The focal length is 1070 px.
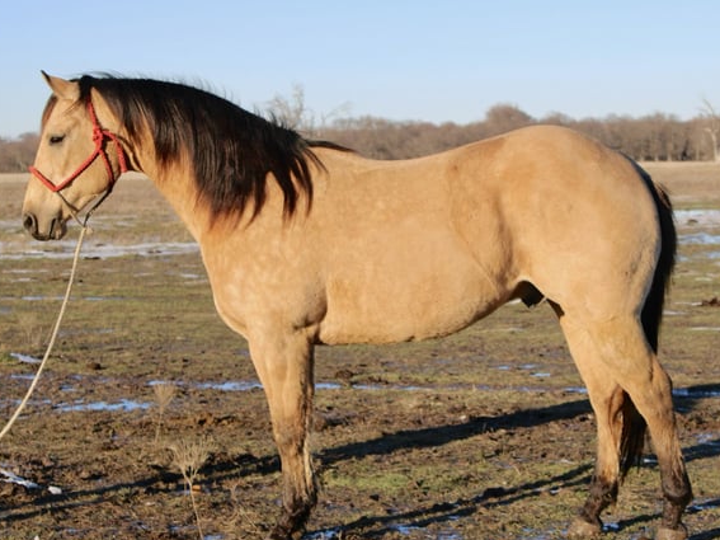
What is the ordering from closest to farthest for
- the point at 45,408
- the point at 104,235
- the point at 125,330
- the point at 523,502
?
the point at 523,502 < the point at 45,408 < the point at 125,330 < the point at 104,235

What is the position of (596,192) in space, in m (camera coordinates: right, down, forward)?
(1.27, -0.42, 5.74)

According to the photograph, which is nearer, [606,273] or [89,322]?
[606,273]

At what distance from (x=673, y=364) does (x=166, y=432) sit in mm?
5821

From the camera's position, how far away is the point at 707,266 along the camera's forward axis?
71.5ft

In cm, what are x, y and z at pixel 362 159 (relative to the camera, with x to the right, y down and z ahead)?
(2, -65, 627)

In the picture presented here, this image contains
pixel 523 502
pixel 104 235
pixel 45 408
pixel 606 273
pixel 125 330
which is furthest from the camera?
pixel 104 235

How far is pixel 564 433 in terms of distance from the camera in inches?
338

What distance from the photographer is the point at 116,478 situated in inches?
289

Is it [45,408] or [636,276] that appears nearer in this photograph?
[636,276]

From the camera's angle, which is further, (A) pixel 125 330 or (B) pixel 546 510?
(A) pixel 125 330

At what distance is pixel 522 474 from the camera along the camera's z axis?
7.39m

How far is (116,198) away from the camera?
2160 inches

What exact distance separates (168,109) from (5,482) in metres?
2.75

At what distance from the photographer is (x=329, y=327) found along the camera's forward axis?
593cm

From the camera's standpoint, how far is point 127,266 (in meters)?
23.1

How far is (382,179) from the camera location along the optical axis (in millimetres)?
6079

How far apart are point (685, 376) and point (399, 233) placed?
19.7 ft

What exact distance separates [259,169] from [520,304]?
11705 mm

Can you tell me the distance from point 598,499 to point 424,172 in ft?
6.92

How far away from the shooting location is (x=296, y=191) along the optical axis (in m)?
6.02

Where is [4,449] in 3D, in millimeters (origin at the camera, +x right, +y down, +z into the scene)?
(-2723, 1371, 8134)

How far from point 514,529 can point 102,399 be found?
205 inches
